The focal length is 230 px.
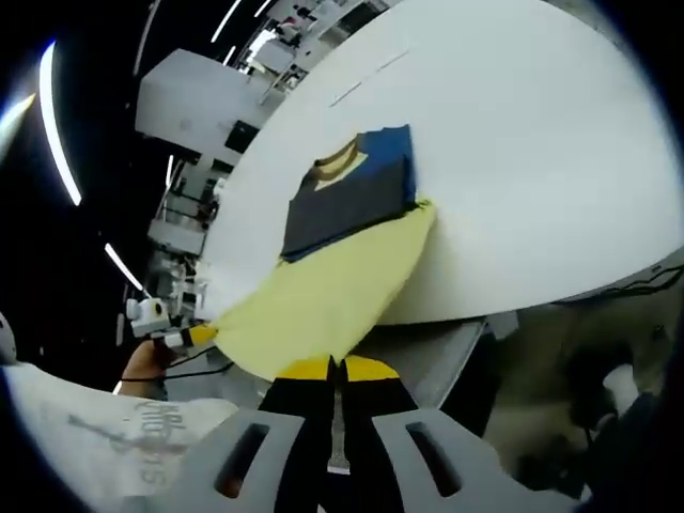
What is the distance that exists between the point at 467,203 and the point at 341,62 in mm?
803

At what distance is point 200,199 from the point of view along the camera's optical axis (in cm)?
611.0

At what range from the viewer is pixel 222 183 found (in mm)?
1625

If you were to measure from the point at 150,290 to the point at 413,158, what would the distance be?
7668 mm

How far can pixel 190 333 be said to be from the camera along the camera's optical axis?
0.314 meters

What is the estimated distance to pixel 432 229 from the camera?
0.241 meters

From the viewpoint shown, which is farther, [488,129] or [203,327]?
[203,327]

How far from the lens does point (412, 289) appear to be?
24.4 cm

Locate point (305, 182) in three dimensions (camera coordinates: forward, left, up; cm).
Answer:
(49.4, 7.3, 17.1)

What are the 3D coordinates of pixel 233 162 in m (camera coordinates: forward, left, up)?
(3.128, 1.657, 1.506)

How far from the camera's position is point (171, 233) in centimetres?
603.2

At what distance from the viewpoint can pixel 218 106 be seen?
2.137 meters

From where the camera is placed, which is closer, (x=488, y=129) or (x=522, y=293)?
(x=522, y=293)

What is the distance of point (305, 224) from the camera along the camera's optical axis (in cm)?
43.3

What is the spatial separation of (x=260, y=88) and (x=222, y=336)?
2.853 metres

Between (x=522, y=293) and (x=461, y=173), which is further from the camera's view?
(x=461, y=173)

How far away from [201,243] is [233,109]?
17.956 ft
